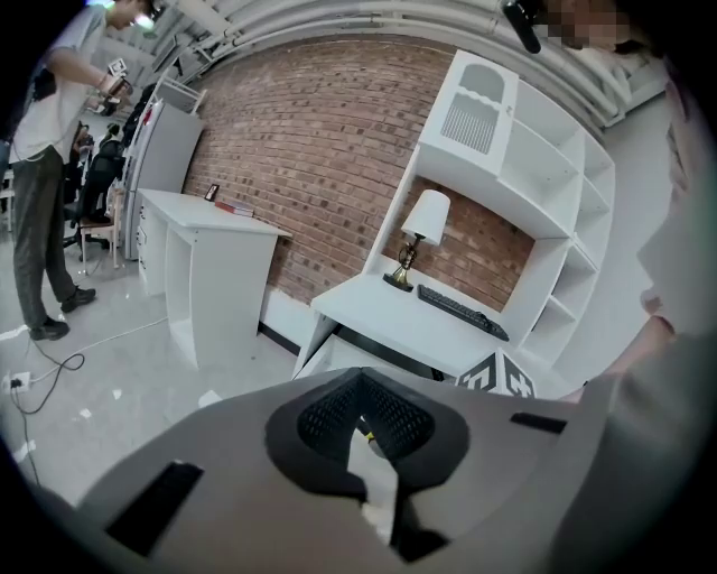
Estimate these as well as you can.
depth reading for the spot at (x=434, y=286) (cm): 75.9
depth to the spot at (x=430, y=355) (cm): 23.9
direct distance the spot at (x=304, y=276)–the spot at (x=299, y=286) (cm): 7.4
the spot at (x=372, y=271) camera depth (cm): 72.6
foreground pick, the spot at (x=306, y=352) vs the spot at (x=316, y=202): spot at (x=306, y=352)
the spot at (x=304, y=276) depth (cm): 100.3
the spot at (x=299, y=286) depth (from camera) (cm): 102.4
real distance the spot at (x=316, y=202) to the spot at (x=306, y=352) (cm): 85.6
